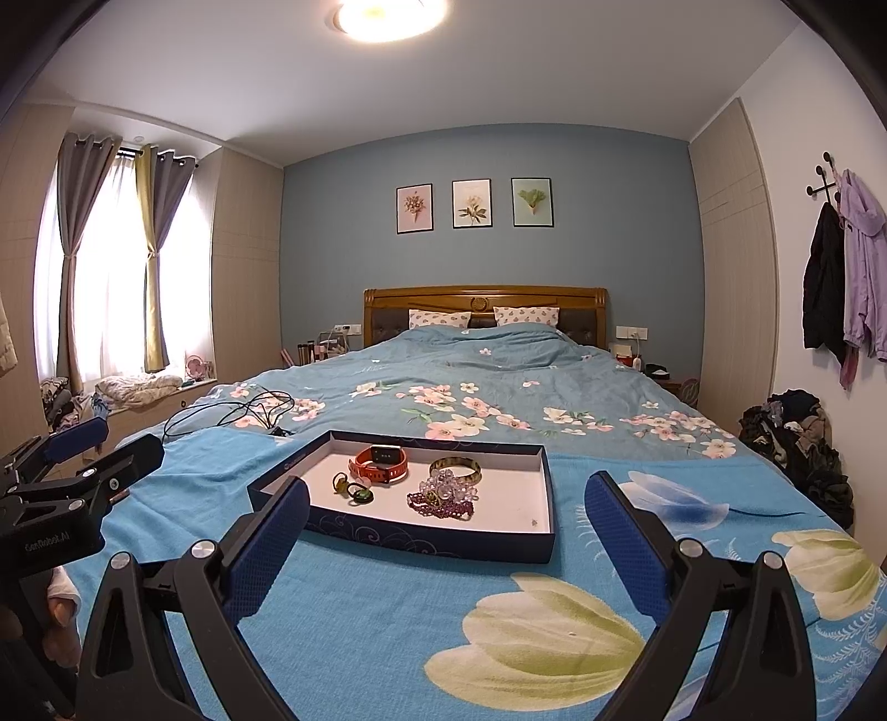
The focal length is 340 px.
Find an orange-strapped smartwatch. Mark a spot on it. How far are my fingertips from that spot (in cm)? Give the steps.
Where the fingertips would meet: at (448, 478), depth: about 12.9 cm
Orange-strapped smartwatch: at (383, 456), depth: about 43.3 cm
Ahead = object depth - fingertip depth = 43.3 - 12.9 = 30.4 cm
Right of the fingertips: about -8.2 cm
Down from the fingertips: about 5.8 cm
Total distance = sqrt(ahead^2 + right^2 + down^2) = sqrt(30.4^2 + (-8.2)^2 + 5.8^2) = 32.0 cm
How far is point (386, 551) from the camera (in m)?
0.267
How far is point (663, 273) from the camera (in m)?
2.075
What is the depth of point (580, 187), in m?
2.088
